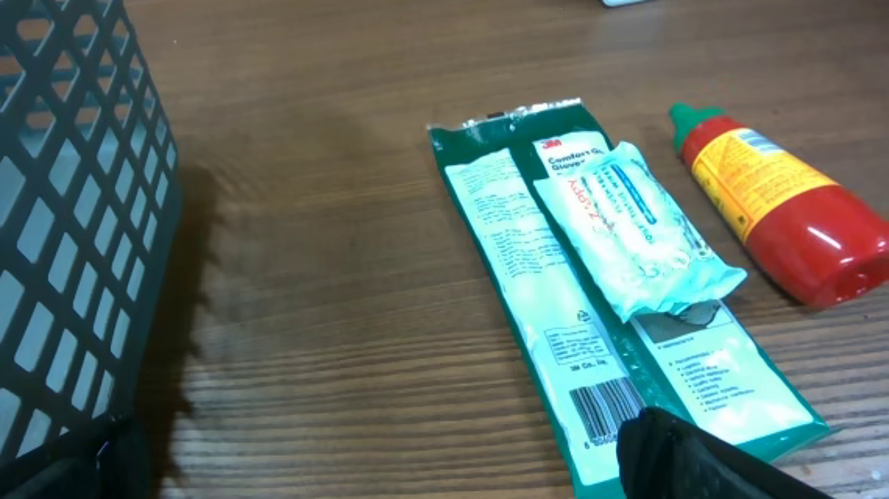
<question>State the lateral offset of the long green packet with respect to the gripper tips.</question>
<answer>Right 164 mm.</answer>
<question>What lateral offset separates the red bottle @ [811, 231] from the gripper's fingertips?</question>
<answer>Right 237 mm.</answer>
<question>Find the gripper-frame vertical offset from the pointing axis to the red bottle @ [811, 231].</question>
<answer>Down 40 mm.</answer>
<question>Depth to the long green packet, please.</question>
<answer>283 mm.</answer>
